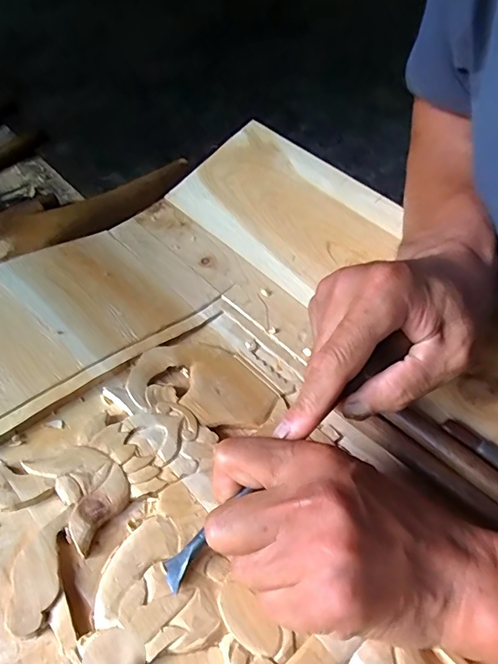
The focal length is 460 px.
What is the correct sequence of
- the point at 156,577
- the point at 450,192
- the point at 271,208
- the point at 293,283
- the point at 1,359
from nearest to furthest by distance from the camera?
the point at 156,577 → the point at 1,359 → the point at 450,192 → the point at 293,283 → the point at 271,208

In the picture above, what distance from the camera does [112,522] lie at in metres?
0.24

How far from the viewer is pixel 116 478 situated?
249 mm

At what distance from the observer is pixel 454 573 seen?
20.8 cm

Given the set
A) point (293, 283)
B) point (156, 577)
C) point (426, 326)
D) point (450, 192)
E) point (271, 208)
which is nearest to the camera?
point (156, 577)

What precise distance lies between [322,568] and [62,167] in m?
1.39

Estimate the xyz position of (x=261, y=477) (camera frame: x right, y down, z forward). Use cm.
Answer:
(0.6, 7.2, 21.9)

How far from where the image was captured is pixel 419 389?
24.3 cm

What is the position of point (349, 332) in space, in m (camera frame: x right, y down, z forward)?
(0.049, 0.002, 0.234)

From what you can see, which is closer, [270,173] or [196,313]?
[196,313]

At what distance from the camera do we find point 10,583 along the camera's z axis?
0.21 metres

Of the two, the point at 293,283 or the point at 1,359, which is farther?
the point at 293,283

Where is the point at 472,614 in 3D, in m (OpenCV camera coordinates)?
(0.102, 0.129, 0.202)

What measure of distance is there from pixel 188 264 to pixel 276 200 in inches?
4.32

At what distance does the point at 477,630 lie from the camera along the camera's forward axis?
0.20 meters

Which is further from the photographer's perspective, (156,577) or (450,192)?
(450,192)

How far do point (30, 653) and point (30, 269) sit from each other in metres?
0.27

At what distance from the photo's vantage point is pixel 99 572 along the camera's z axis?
0.22m

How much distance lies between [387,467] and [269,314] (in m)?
0.15

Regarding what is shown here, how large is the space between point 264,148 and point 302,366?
252 millimetres

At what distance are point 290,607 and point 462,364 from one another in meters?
0.15

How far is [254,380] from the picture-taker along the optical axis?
0.33 meters

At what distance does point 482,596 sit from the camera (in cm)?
20.4
